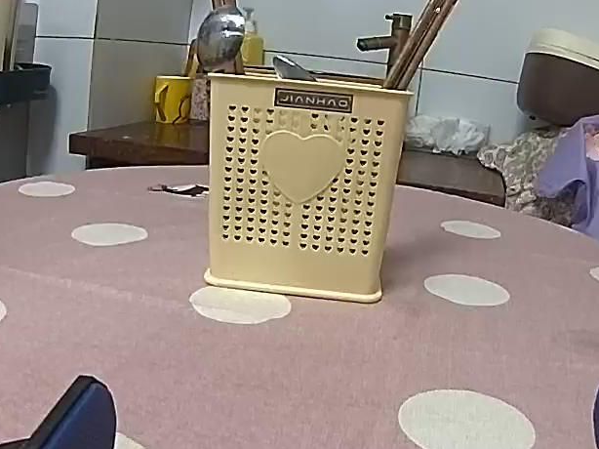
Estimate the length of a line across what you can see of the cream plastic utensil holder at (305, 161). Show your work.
Actual size ≈ 13.0 cm
Opposite edges: (210, 175), (392, 195)
Size in the image = √((392 − 210)² + (195 − 175)²) = 183 px
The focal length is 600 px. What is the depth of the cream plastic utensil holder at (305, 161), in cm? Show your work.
Depth = focal length × actual size / size in the image = 600 × 13.0 / 183 = 42.6 cm
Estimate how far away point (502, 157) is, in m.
1.164
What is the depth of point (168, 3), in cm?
130.8
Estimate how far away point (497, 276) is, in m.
0.530
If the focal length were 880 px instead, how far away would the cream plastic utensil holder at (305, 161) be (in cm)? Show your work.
Depth = focal length × actual size / size in the image = 880 × 13.0 / 183 = 62.5 cm
